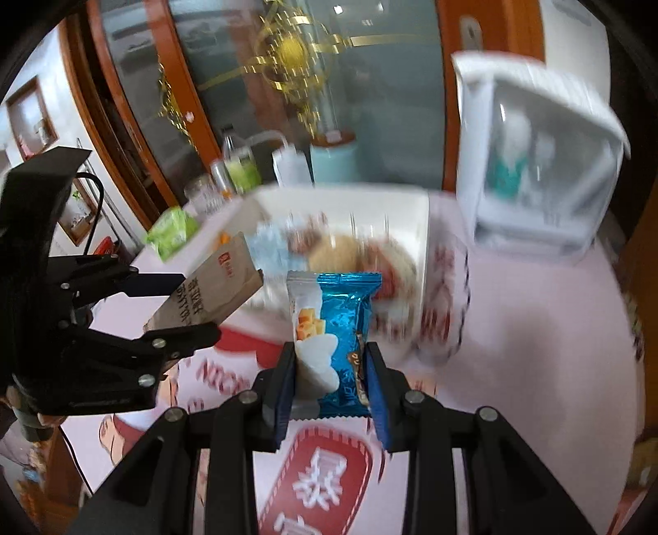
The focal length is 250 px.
Q1. Looking at this photo, what's the depth of the blue snack packet at (333,329)?
A1. 111mm

Q2. What depth would a depth sensor at the camera report for the spot at pixel (359,110)?
A2. 428mm

Q3. As seen in the photo, which lies farther from the camera: the spot at pixel (326,155) or the spot at pixel (123,279)?
A3. the spot at pixel (326,155)

Q4. Report the depth value at the spot at pixel (380,417).
A4. 78mm

